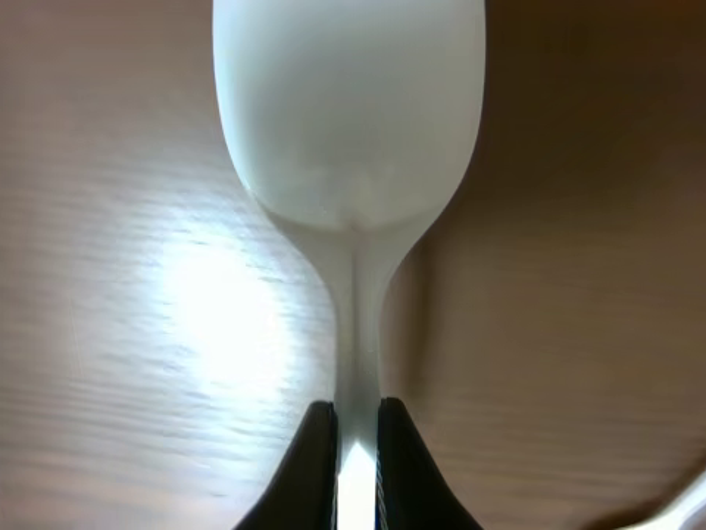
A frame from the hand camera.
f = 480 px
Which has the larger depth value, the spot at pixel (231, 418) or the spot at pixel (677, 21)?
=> That's the spot at pixel (231, 418).
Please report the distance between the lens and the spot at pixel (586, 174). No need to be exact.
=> 118 millimeters from the camera.
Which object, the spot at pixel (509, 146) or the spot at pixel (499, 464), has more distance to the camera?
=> That would be the spot at pixel (499, 464).
